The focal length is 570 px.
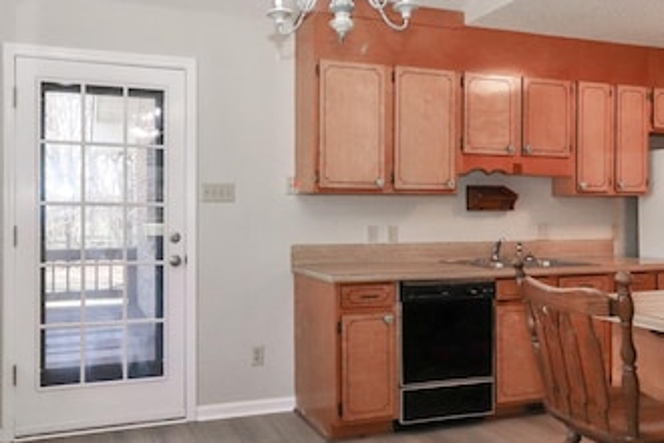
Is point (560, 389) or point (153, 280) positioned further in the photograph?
point (153, 280)

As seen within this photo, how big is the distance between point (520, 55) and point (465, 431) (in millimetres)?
2494

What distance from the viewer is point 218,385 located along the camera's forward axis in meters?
3.54

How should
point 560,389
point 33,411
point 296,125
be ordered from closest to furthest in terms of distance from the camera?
point 560,389
point 33,411
point 296,125

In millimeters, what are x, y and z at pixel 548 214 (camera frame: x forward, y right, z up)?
(4536, 1613, 59)

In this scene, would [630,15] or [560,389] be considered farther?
[630,15]

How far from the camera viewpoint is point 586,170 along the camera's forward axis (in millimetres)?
4261

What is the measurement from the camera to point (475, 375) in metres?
3.52

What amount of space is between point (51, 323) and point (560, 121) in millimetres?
3589

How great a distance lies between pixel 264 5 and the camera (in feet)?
11.3

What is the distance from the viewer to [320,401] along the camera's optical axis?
3.36 m

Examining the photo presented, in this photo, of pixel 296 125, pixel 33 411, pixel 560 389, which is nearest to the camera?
pixel 560 389

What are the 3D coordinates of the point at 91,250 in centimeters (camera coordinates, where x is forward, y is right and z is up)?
(324, -142, -17)

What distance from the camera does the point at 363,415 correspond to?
3259 millimetres

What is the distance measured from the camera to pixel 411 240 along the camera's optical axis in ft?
13.3

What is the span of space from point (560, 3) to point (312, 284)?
2235 mm

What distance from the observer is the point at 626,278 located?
5.54 ft

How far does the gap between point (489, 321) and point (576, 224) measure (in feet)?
4.99

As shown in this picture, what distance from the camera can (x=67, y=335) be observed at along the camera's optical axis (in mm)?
3204

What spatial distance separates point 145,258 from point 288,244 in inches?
36.0

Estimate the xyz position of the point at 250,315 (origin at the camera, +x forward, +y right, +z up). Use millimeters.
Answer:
(3622, -533, -593)

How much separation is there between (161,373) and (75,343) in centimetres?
54

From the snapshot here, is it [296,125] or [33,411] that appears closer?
[33,411]
